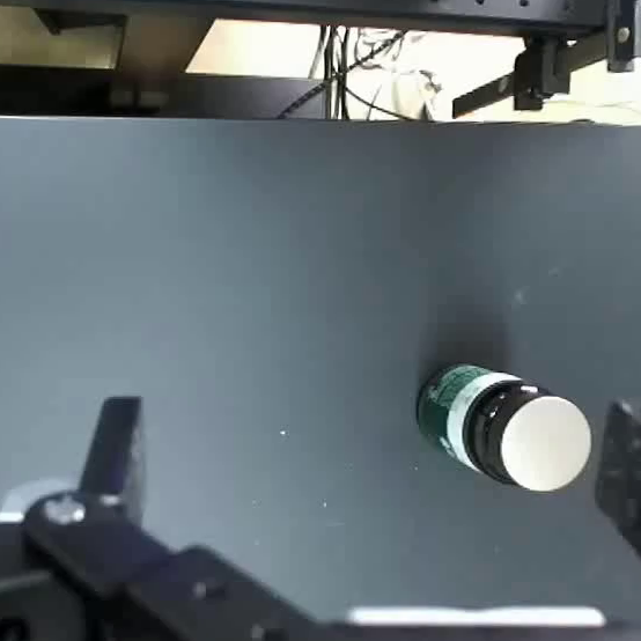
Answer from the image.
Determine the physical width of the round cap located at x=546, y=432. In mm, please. about 55 mm
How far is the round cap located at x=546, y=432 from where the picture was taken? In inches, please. about 19.2 in
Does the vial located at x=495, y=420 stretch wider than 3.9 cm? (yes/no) yes
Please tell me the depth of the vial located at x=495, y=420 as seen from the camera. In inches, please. about 19.7 in
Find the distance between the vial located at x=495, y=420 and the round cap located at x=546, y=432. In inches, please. about 1.1 in
